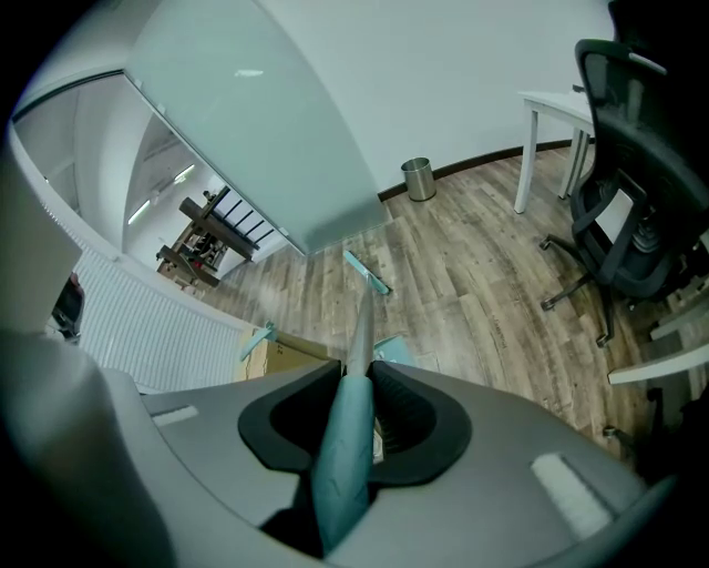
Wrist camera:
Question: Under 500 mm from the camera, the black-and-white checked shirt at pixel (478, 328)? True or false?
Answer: I can't tell, because I don't see any black-and-white checked shirt.

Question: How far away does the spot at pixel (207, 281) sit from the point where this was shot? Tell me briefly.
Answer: I'd say 2586 mm.

